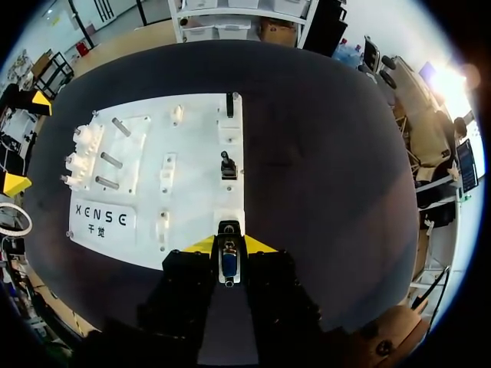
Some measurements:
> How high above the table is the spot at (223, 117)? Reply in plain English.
It's 2.5 cm up.
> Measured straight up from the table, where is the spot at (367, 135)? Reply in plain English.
Its height is 0.0 cm.
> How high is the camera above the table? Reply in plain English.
The camera is at 19.1 cm.
